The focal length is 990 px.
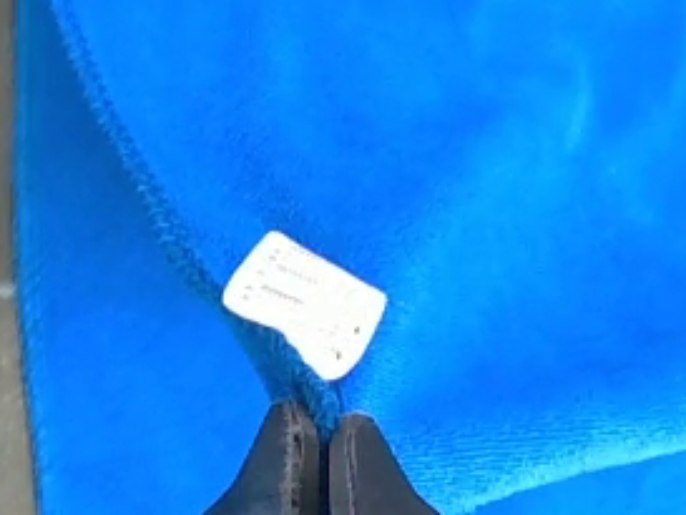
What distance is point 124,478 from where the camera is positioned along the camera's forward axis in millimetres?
273

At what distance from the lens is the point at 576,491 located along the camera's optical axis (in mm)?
358

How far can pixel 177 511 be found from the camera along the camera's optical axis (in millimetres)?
281

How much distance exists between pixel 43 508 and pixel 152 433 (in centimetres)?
3.5

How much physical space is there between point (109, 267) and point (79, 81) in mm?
49

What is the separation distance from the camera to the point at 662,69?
1.096ft

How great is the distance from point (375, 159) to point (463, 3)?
0.212 feet

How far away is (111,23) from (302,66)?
0.051 meters

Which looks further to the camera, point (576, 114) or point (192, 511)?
point (576, 114)

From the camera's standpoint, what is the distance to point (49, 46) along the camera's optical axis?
24.6cm

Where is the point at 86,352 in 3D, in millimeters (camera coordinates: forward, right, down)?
(263, -68, 26)

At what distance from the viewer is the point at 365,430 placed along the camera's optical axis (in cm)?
13.0

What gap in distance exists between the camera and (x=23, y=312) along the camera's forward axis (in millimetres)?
254

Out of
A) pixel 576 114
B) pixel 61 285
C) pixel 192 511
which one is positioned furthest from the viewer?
pixel 576 114

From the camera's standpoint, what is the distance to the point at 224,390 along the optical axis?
283mm

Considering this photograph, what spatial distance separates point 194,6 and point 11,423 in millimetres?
119

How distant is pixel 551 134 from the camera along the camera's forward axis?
0.306m

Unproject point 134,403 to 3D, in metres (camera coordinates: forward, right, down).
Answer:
(0.271, -0.058, 0.040)

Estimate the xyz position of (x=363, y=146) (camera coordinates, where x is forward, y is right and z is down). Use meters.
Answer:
(0.263, 0.005, -0.029)

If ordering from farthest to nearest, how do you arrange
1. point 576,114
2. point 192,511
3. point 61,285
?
point 576,114 > point 192,511 > point 61,285

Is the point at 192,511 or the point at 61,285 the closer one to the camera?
the point at 61,285

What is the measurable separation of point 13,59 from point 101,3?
0.084ft
